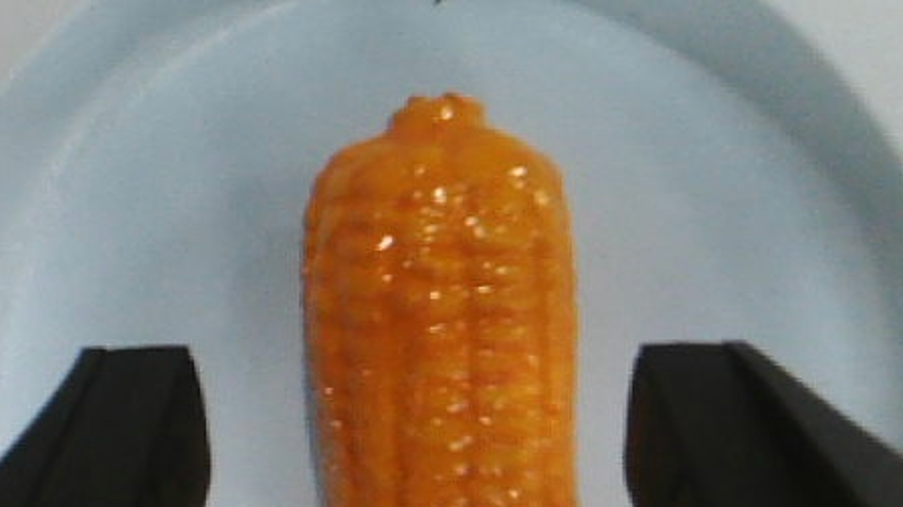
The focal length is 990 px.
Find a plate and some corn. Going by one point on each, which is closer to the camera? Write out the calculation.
Plate: at (53, 219), depth ≈ 19.4 cm
Corn: at (439, 301), depth ≈ 15.0 cm
Compare the depths: 15.0 < 19.4
Answer: corn
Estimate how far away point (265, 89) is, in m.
0.19
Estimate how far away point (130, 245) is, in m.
0.19
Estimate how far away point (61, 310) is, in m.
0.19
